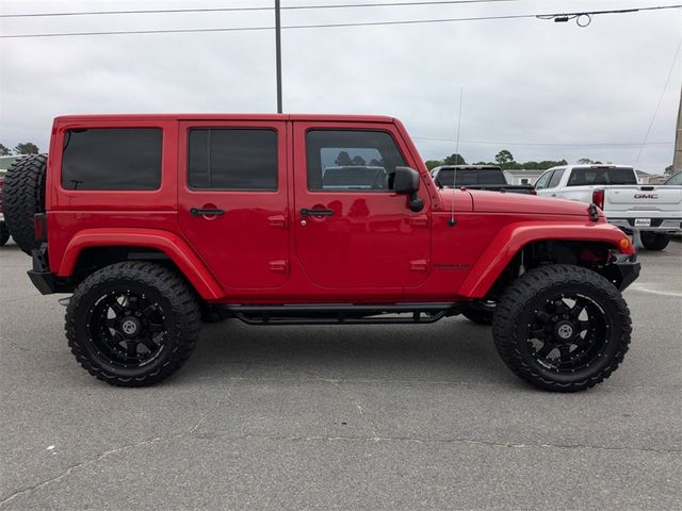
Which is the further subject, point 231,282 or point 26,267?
point 26,267

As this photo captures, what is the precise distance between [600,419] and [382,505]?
1.64 meters

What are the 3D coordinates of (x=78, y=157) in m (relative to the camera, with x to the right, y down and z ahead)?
(-1.87, -0.70, 3.59)

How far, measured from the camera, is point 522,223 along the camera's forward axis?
3.59 meters

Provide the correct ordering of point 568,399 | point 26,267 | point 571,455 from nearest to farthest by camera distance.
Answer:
point 571,455
point 568,399
point 26,267

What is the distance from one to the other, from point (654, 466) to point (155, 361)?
10.1 ft

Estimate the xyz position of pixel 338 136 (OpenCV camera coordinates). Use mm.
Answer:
(-19, -863, 3652)

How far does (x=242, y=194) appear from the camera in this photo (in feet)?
11.6

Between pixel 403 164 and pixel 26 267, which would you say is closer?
pixel 403 164

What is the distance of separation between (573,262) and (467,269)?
96 cm

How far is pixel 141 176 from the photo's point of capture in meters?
3.58

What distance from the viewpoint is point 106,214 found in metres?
3.53

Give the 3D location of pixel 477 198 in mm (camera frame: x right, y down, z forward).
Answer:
(999, -416, 3670)

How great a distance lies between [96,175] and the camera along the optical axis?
3.58 m

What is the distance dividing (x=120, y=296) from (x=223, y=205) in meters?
0.99

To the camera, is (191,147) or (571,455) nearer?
(571,455)

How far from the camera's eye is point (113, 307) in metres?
3.59

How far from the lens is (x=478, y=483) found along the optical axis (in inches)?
95.5

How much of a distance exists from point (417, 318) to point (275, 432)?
4.62 feet

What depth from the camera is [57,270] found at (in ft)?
12.0

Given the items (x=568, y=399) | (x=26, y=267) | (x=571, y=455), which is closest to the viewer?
(x=571, y=455)

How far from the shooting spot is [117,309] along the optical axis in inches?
142

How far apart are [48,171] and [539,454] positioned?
12.0 ft
